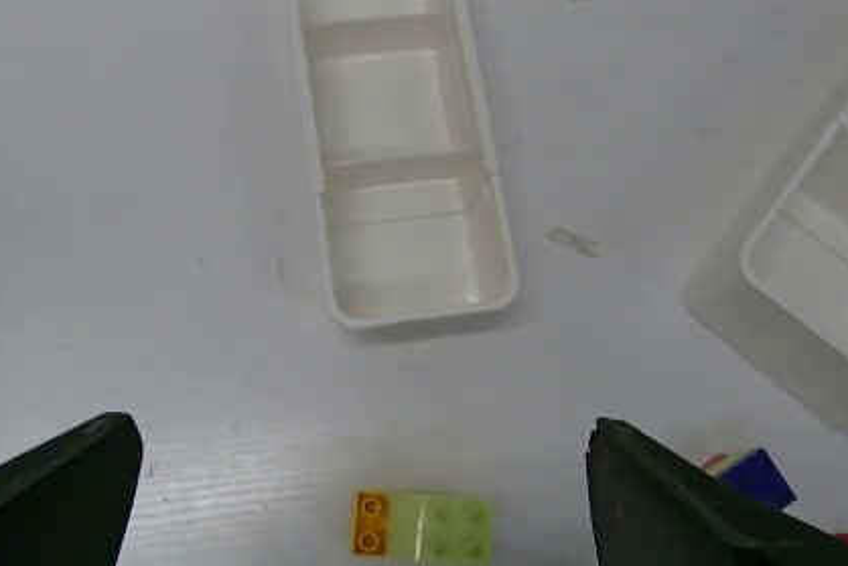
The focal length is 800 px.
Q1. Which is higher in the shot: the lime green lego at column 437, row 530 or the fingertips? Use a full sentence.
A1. The fingertips are higher in the shot.

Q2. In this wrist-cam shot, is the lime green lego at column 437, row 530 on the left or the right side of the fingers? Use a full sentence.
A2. The lime green lego at column 437, row 530 is positioned to the gripper's right.

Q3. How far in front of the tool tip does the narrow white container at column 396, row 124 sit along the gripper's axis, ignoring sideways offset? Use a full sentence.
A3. Moving straight along its axis, the tool tip reaches the level of the narrow white container at column 396, row 124 after 32.7 centimeters.

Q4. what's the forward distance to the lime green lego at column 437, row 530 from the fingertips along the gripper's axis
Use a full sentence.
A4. The forward offset of the lime green lego at column 437, row 530 from the gripper's fingertips along the gripper's axis is 8.5 centimeters.

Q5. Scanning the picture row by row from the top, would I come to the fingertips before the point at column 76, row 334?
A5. No.

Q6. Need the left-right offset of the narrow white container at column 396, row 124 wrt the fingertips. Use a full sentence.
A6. To line the gripper up with the narrow white container at column 396, row 124, it needs to move 1.2 centimeters to the right.

